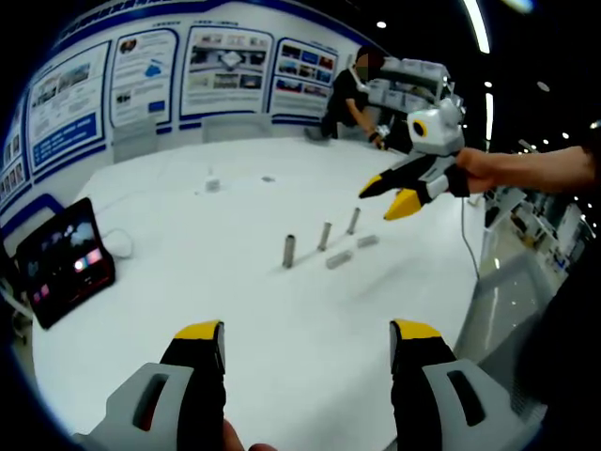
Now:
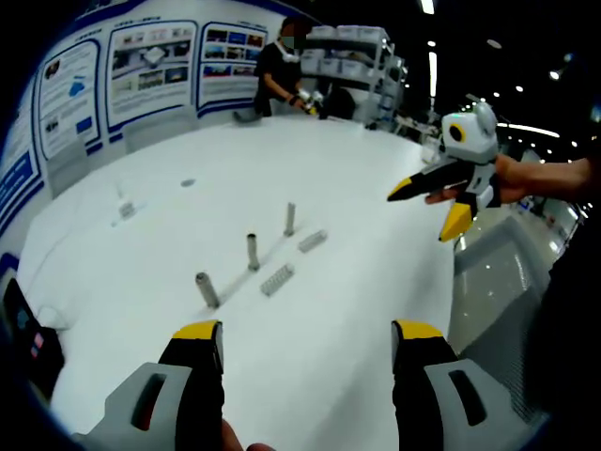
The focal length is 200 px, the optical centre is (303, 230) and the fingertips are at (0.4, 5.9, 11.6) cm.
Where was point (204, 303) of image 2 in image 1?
[281, 261]
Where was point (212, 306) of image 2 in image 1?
[286, 266]
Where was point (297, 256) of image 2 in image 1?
[355, 248]
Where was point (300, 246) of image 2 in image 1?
[358, 242]
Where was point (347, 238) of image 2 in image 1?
[395, 246]
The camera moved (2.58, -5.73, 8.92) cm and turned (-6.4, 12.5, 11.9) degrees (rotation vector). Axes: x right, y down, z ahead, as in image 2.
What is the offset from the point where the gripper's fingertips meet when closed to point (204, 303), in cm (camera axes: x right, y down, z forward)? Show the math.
In image 1: (281, 261)
Lens distortion: too large to triangulate
Depth by eye ≈ 21.0 cm
Right of the camera ≈ -12.1 cm
Down from the camera ≈ 8.9 cm
Offset = (right, down, depth) - fingertips = (-12.1, 8.9, 21.0) - (0.4, 5.9, 11.6) = (-12.5, 3.0, 9.4) cm
Between the fingers? no
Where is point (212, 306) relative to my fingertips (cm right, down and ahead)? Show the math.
In image 1: (286, 266)
Lens distortion: too large to triangulate
Depth by eye ≈ 20.6 cm
Right of the camera ≈ -10.8 cm
Down from the camera ≈ 9.1 cm
Offset = (right, down, depth) - fingertips = (-10.8, 9.1, 20.6) - (0.4, 5.9, 11.6) = (-11.2, 3.2, 9.0) cm
Between the fingers? no
